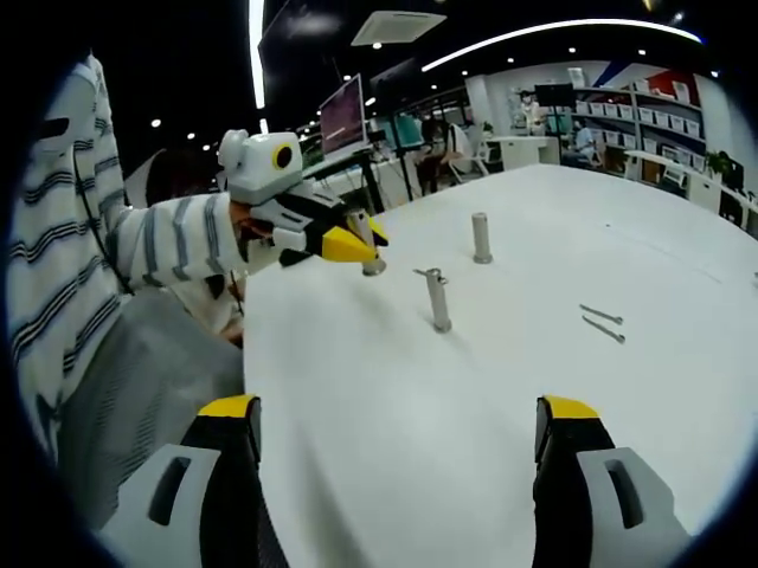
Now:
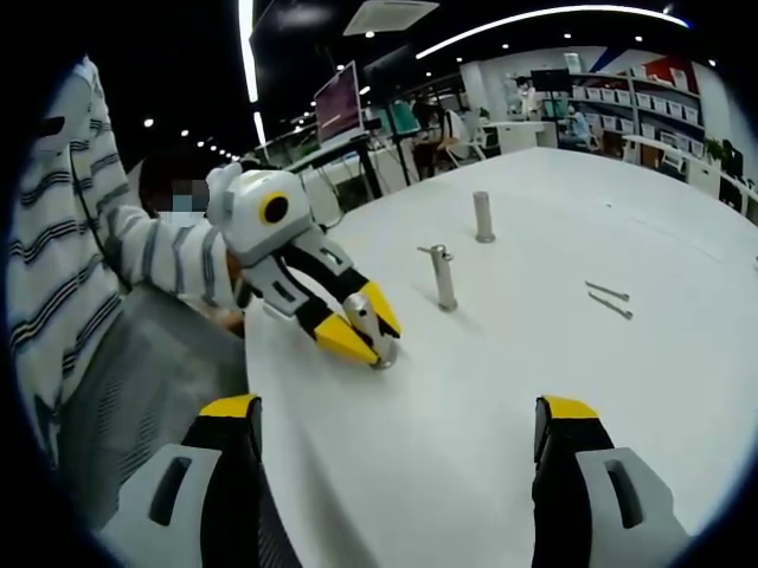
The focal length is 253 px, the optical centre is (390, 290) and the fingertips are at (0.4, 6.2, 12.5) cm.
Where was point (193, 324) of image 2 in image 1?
[193, 331]
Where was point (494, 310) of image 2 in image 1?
[488, 332]
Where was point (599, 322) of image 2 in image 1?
[592, 345]
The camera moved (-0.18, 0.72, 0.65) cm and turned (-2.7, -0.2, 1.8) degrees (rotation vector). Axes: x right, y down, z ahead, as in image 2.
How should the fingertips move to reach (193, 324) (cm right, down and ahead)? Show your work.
In image 1: (193, 331)
Lens distortion: too large to triangulate
Estimated depth ≈ 23.5 cm
Right of the camera ≈ -23.9 cm
Down from the camera ≈ 4.2 cm
From the fingertips = (right, down, depth) − fingertips = (-23.9, 4.2, 23.5) − (0.4, 6.2, 12.5) = (-24.3, -2.0, 11.0) cm
If I closed now, would that point be between the fingertips? no
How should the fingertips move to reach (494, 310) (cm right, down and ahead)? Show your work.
In image 1: (488, 332)
Lens distortion: small
Without the rotation = (488, 332) rotated by (2.7, 0.2, -1.8) degrees = (489, 317)
Parallax in y = 317 − 310 = 7 px, too small to triangulate
Estimated depth ≈ 21.4 cm
Right of the camera ≈ 9.3 cm
Down from the camera ≈ 1.8 cm
From the fingertips = (right, down, depth) − fingertips = (9.3, 1.8, 21.4) − (0.4, 6.2, 12.5) = (8.9, -4.4, 8.9) cm
If I closed now, would that point be between the fingertips? no
